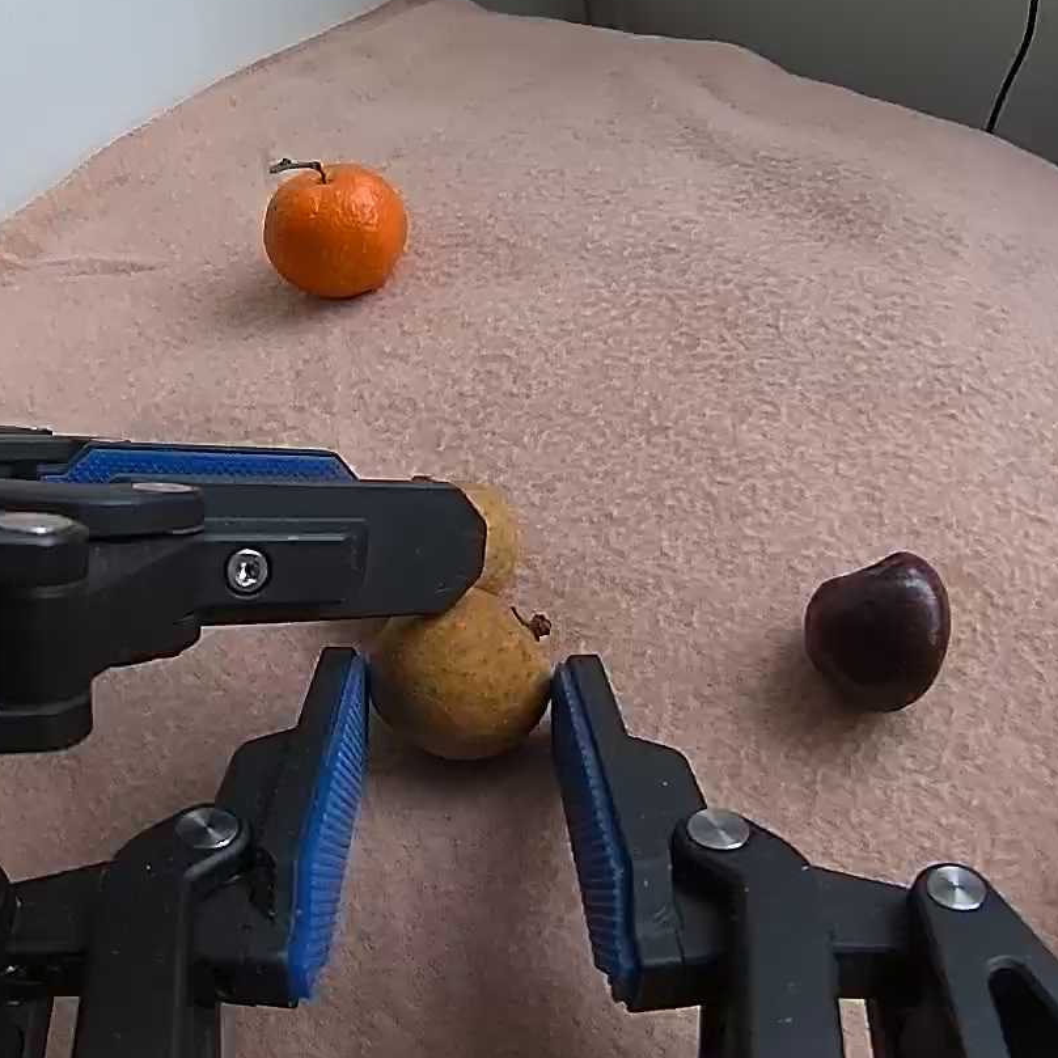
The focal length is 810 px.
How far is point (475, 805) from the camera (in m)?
0.117
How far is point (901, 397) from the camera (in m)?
0.149
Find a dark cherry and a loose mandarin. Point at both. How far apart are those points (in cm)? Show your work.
Dark cherry: at (877, 629), depth: about 10.6 cm
Loose mandarin: at (335, 228), depth: about 19.0 cm
Offset across the image: about 12.3 cm
Depth offset = 19.0 - 10.6 = 8.4 cm
Total distance = sqrt(offset across the image^2 + depth offset^2) = sqrt(12.3^2 + 8.4^2) = 14.9 cm
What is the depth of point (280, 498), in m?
0.096
